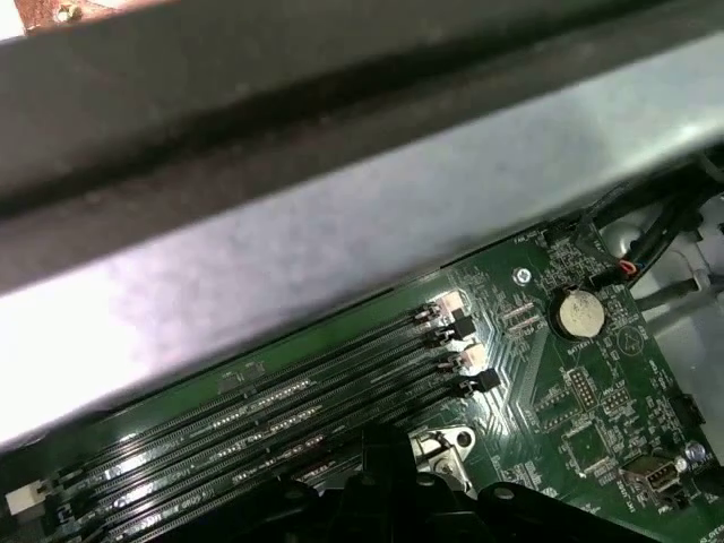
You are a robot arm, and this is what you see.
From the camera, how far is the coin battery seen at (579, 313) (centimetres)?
18.2 centimeters

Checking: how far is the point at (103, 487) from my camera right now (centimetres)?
14.8 centimeters

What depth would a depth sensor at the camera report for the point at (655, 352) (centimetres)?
19.0 centimeters

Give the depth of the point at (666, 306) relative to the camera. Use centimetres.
21.3 centimeters

